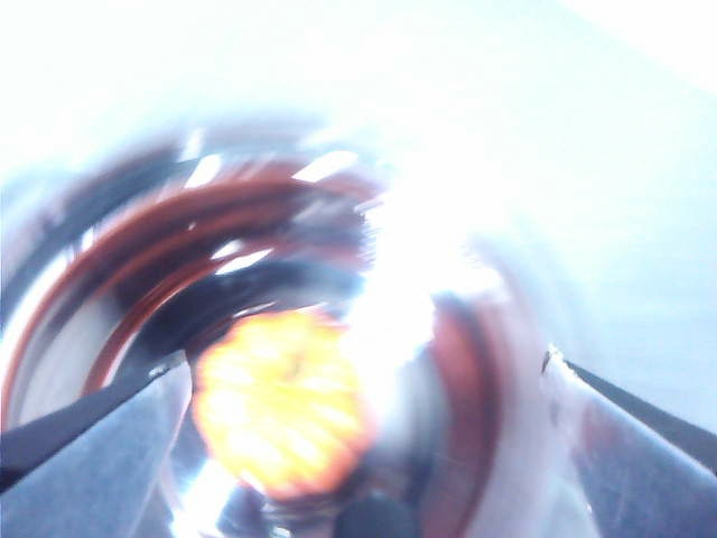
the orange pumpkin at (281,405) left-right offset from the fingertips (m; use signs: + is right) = -0.035
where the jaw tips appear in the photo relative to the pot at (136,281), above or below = below
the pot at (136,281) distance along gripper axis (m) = 0.121
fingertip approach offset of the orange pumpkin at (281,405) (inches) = 2.4
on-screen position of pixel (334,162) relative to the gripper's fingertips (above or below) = above
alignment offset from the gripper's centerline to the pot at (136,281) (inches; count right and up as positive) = [-4.6, -1.1]
